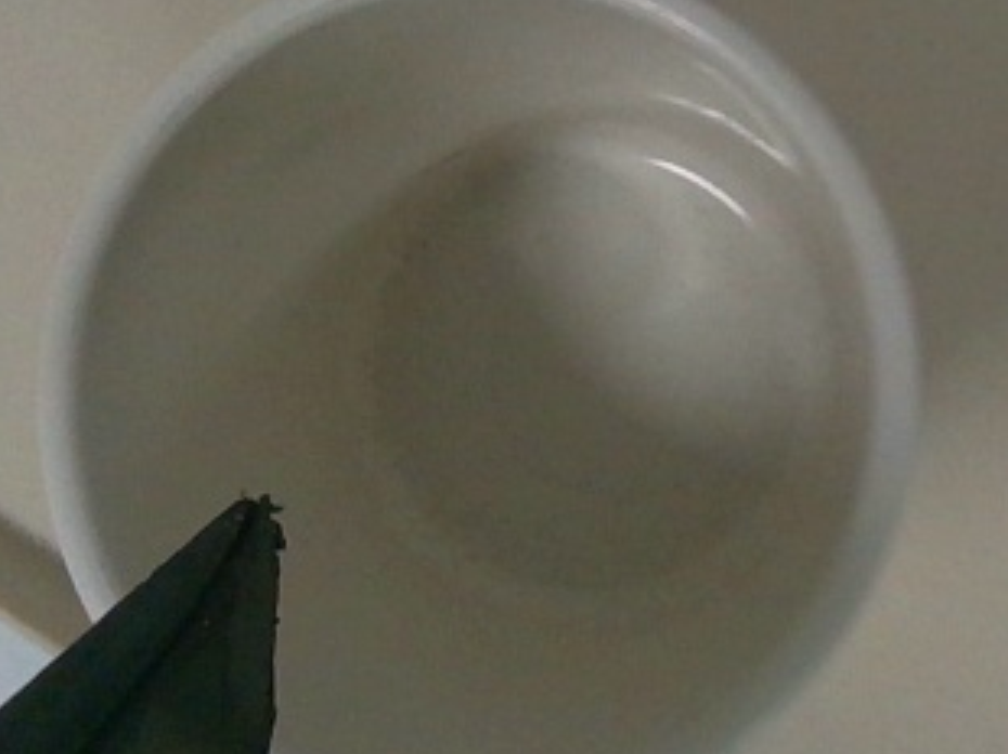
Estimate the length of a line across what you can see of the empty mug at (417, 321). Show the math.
Real size: about 9.3 cm
Opposite edges: (185, 85), (787, 697)
Apparent size = sqrt((787 - 185)^2 + (697 - 85)^2) = 858 px
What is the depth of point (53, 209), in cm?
23.3
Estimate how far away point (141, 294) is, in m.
0.152
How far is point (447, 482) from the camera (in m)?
0.217
